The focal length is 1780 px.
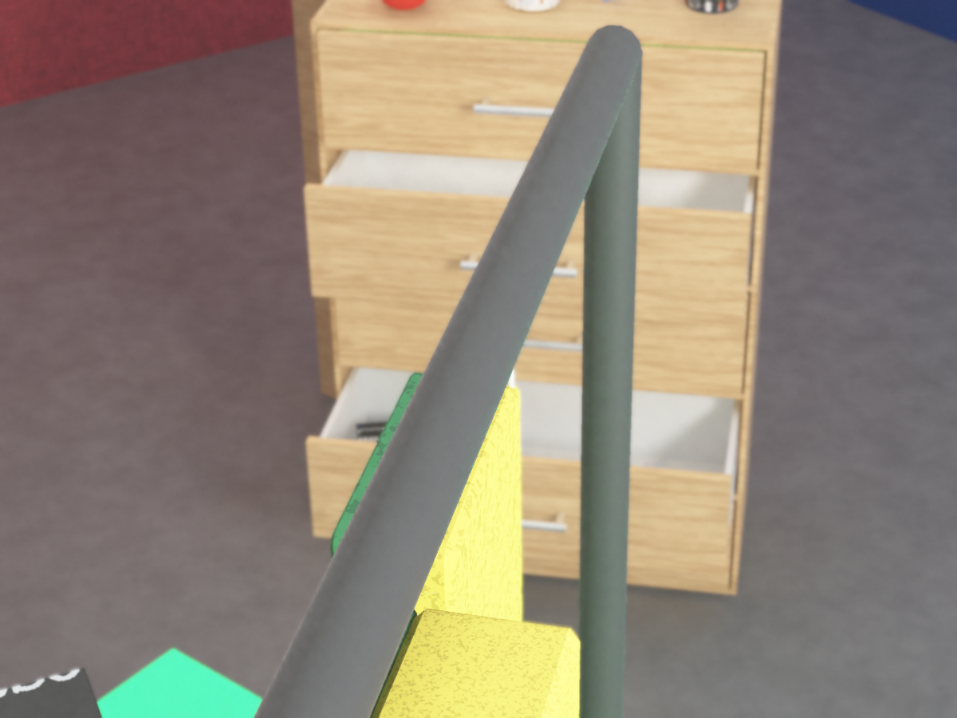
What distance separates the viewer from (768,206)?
11.576 ft

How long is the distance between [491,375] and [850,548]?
7.427 ft

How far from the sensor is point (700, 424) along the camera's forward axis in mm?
2429

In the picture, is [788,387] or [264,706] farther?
[788,387]

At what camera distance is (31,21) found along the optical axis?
3997 millimetres

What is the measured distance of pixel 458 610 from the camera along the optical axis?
0.394 meters

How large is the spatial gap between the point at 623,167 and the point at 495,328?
18.7 centimetres

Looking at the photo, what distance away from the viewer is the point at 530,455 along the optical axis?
8.145ft

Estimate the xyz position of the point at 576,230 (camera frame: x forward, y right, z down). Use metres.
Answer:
(2.113, 0.117, -0.152)

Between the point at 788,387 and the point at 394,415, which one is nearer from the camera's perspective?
the point at 394,415

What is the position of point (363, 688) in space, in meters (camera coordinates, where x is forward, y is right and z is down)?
(0.297, -0.019, 0.055)

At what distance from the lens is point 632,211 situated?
1.897 feet

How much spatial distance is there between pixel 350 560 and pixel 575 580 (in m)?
2.216

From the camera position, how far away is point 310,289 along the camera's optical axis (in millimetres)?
3268

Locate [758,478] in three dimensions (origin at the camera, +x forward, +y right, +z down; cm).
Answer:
(272.1, 42.8, 18.2)

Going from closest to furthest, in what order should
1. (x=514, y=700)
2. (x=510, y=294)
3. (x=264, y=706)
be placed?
(x=264, y=706) < (x=514, y=700) < (x=510, y=294)

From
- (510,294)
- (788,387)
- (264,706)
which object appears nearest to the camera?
(264,706)

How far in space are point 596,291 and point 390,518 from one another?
272mm

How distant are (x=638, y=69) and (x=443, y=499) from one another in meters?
0.248

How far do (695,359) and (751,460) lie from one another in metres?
0.521

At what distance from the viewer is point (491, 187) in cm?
238.6

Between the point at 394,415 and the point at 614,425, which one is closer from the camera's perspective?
the point at 394,415

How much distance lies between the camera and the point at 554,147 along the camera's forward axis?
473 millimetres
